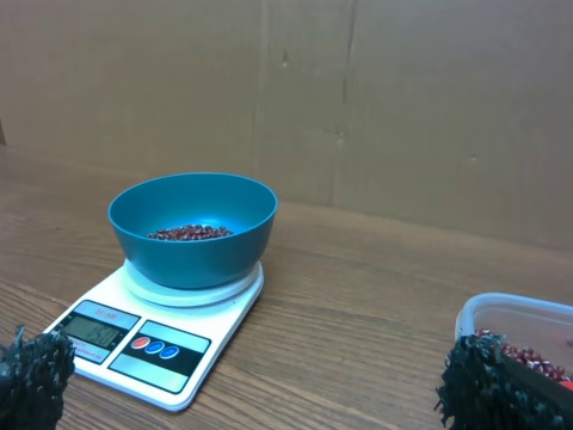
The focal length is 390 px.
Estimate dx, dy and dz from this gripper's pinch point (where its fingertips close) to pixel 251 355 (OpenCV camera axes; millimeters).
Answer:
(-26, 91, 251)

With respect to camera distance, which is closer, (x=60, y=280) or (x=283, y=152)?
(x=60, y=280)

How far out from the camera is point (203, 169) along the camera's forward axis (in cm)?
72.5

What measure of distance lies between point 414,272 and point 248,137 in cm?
35.3

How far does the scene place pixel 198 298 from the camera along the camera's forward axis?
35.5 cm

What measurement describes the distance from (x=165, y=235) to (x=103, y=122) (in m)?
0.469

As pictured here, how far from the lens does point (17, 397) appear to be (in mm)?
71

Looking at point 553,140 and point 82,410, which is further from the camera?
point 553,140

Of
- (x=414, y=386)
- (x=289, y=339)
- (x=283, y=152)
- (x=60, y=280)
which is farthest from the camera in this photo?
(x=283, y=152)

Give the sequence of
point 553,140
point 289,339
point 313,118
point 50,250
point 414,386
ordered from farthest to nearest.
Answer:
point 313,118 > point 553,140 > point 50,250 > point 289,339 > point 414,386

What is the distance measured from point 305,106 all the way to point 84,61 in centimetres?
45.6

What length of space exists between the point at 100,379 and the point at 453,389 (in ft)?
0.945

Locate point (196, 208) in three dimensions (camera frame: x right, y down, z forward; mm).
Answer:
(-110, -8, 468)

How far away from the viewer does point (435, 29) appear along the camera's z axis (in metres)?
0.519

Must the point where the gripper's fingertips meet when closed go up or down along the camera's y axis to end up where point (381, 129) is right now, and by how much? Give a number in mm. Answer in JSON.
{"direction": "up", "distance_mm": 162}

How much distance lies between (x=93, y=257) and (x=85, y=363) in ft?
0.662

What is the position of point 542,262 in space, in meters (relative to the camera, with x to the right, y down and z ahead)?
(0.336, 0.062, 0.528)

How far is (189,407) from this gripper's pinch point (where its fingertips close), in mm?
239

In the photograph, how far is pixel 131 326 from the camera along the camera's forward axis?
13.37 inches

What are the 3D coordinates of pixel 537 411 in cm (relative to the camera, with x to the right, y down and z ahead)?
(4.3, 3.4, 7.0)

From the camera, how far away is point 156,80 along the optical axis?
689mm

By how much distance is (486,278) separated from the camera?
1.584 ft

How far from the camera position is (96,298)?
0.369m

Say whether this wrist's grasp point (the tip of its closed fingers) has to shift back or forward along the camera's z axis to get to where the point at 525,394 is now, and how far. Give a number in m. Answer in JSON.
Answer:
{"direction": "back", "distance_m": 0.022}

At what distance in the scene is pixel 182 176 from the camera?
0.456 metres

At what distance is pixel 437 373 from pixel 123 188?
1.914 feet

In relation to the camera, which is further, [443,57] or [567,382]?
[443,57]
